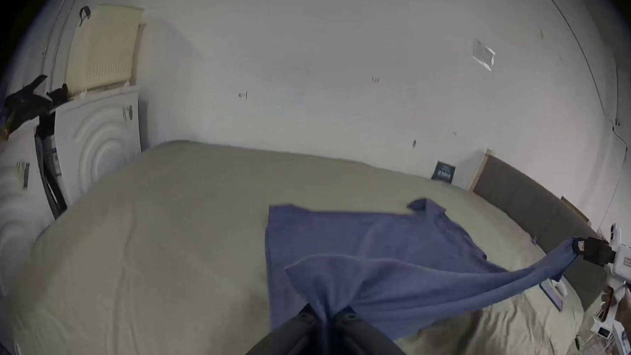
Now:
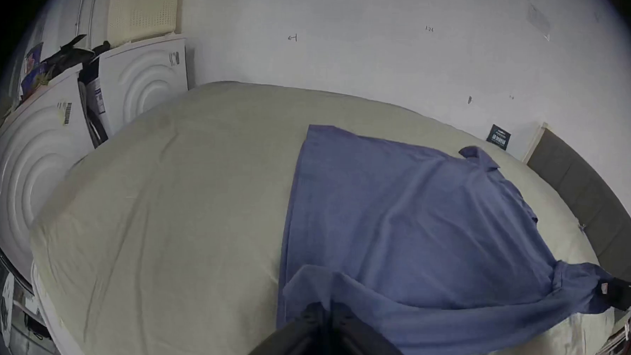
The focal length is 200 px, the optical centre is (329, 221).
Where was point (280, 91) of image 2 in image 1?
[232, 155]
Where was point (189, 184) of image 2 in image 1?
[163, 292]
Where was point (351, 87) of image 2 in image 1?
[302, 145]
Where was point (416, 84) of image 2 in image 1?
[364, 136]
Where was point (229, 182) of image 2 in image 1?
[202, 290]
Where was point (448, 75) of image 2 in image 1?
[393, 123]
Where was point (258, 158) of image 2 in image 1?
[223, 257]
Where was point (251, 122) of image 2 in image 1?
[208, 206]
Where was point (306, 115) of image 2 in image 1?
[261, 191]
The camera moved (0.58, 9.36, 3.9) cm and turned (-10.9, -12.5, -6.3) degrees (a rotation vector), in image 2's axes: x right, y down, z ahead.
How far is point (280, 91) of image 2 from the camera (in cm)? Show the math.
In image 1: (232, 155)
Lens distortion: too large to triangulate
Depth ≈ 71.9 cm
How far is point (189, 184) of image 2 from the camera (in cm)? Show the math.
In image 1: (163, 292)
Lens distortion: too large to triangulate
Depth ≈ 25.9 cm
